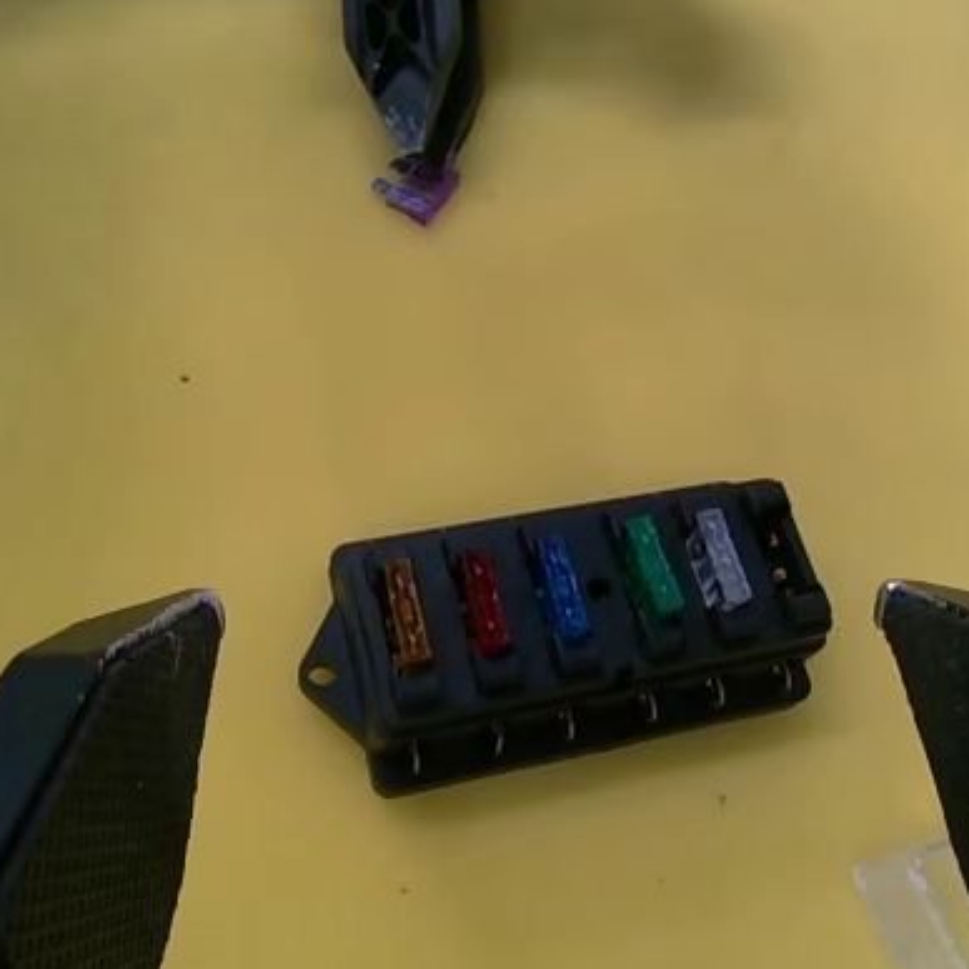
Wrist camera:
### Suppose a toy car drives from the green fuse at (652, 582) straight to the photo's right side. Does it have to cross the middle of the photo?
No.

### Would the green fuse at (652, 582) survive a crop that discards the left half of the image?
Yes.

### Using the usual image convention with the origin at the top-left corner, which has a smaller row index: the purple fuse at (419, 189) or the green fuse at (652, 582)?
The purple fuse.

